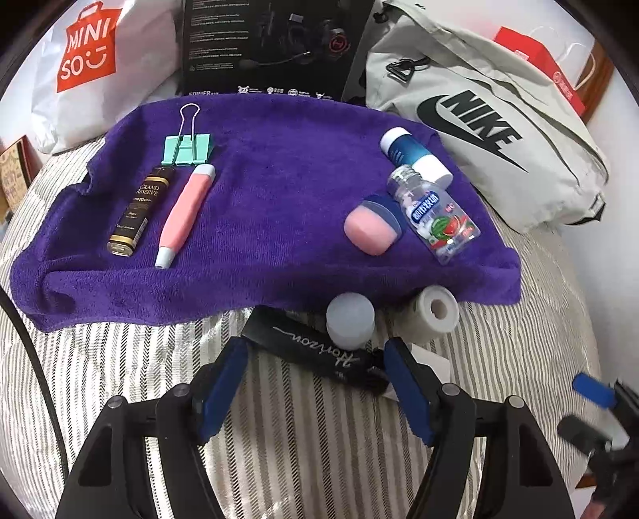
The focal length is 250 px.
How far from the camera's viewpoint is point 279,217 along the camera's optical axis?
0.16 meters

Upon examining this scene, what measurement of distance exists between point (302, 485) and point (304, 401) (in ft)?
0.16

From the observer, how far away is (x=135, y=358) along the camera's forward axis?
0.337 feet

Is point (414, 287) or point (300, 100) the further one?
point (300, 100)

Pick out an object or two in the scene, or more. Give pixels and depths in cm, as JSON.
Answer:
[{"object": "white cap", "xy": [350, 322], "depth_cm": 10.8}, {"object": "black case", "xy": [316, 351], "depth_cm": 11.6}]

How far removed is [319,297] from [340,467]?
91 millimetres

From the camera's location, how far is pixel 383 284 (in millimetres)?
116

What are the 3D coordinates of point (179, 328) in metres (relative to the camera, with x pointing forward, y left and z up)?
(0.117, 0.075, -0.028)

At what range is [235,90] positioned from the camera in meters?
0.23

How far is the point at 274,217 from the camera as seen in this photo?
15.8 cm

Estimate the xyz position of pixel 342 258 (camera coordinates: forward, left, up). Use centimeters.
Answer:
(15.3, -1.6, 1.2)

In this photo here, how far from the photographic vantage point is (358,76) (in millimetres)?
259

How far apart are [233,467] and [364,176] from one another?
0.758ft

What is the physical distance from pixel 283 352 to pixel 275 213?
0.09 metres

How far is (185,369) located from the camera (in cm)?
10.8

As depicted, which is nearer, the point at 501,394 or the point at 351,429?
the point at 351,429

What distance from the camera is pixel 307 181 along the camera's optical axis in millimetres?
182

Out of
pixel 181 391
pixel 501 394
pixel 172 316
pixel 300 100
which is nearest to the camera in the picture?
pixel 181 391
